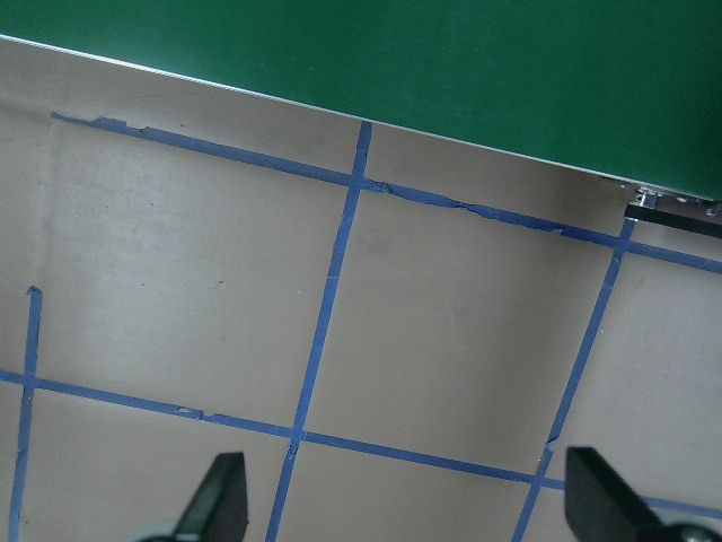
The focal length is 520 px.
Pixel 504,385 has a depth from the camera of 49 cm.
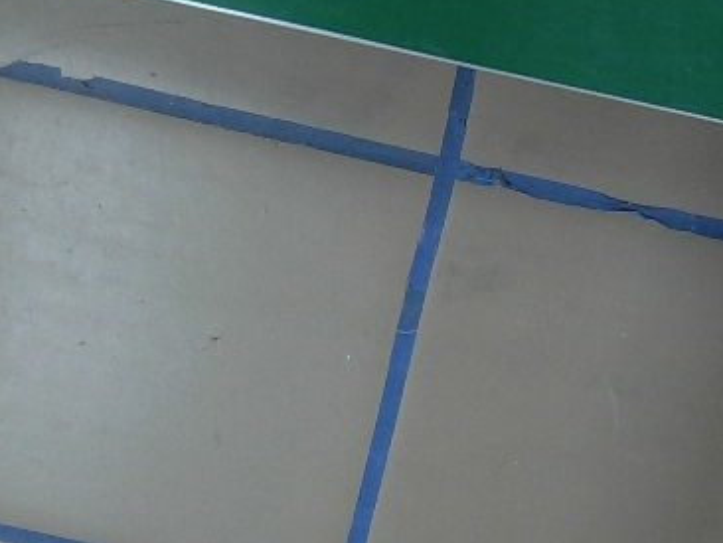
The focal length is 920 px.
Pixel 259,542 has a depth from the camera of 49 cm.
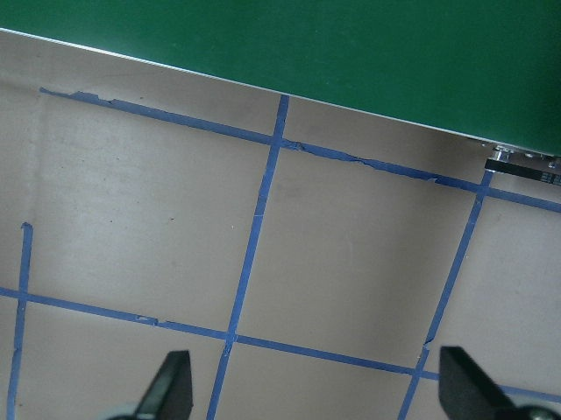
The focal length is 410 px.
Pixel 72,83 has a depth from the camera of 42 cm.
